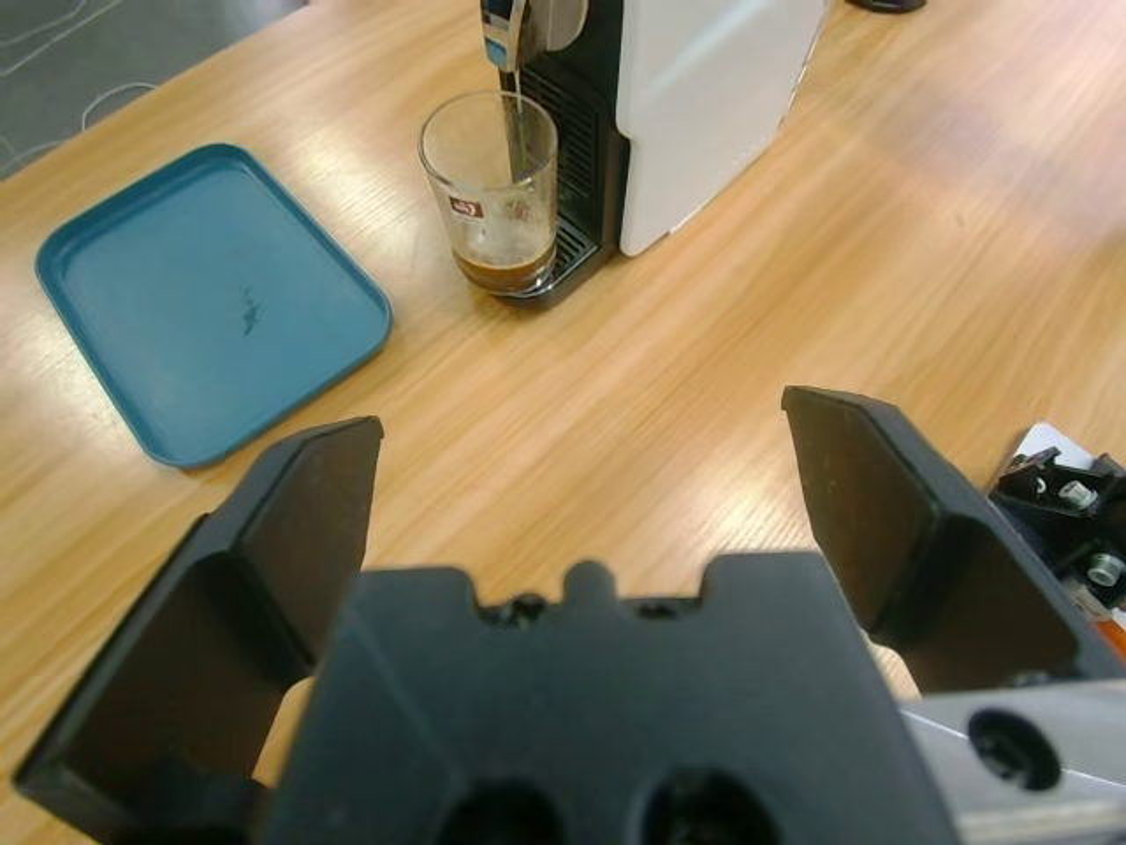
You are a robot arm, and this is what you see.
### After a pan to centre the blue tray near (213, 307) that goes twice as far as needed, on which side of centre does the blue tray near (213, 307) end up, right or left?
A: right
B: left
A

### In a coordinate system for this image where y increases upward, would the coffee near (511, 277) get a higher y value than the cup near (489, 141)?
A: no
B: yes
A

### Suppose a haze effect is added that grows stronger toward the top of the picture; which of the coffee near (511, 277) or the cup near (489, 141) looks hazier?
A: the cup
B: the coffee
A

